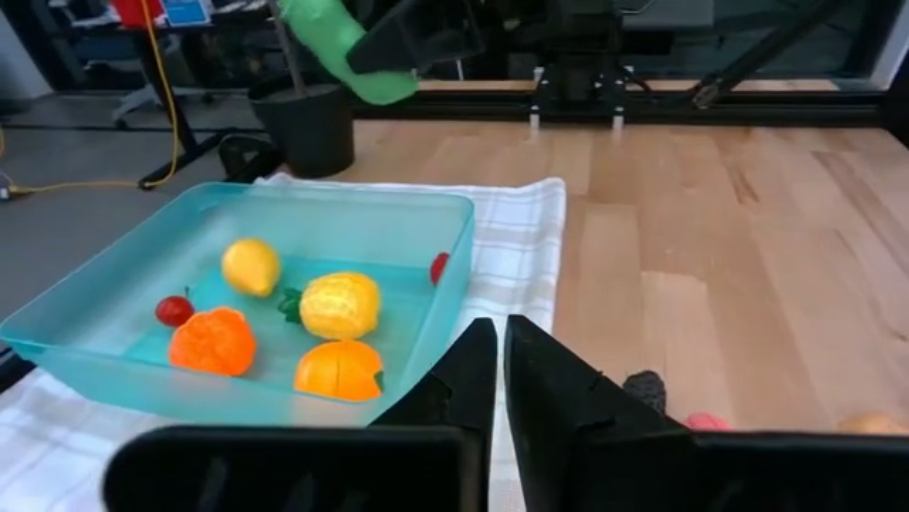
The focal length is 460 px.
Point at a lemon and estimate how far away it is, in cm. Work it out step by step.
Position in the image: (250, 266)
Edges: (222, 268), (280, 268)
Span in the image = 280 − 222 = 58 px
Physical span ≈ 4.3 cm
Depth = focal length × physical span ÷ span in the image = 460 × 4.3 ÷ 58 = 34.1 cm
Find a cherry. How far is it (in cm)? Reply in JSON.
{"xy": [175, 309], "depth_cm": 34.1}
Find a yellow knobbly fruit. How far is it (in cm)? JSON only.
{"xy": [338, 302], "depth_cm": 29.4}
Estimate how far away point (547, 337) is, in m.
0.093
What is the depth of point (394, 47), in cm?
26.1
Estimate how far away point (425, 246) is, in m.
0.374
